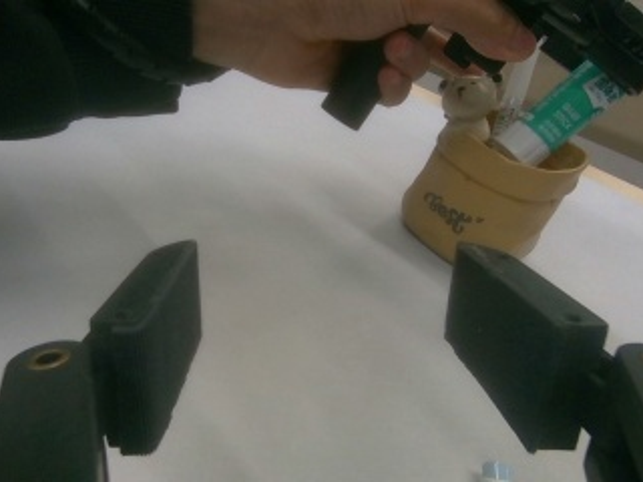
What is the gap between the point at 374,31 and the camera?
20.1 cm

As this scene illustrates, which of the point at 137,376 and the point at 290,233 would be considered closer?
the point at 137,376

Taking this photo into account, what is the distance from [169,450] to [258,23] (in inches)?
7.26

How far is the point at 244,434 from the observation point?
0.549 feet

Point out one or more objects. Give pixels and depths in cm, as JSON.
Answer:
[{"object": "cup", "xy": [481, 205], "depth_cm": 24.8}, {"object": "tube", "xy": [563, 111], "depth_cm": 22.8}]

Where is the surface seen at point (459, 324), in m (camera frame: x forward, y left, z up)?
(0.099, -0.030, -0.018)

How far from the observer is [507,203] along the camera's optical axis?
0.793 ft

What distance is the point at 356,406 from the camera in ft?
0.618

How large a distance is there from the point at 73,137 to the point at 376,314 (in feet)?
0.835

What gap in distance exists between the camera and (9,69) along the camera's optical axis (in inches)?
6.58

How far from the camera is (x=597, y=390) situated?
70mm

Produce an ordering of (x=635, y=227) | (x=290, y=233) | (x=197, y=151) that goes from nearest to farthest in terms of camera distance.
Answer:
(x=290, y=233) → (x=197, y=151) → (x=635, y=227)

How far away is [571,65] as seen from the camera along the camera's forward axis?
9.34 inches

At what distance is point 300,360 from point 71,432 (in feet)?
0.515

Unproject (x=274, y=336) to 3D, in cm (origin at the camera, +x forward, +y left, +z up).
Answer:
(20.8, 2.3, -4.6)

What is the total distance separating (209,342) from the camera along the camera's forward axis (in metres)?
0.197

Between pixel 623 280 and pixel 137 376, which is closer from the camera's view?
pixel 137 376
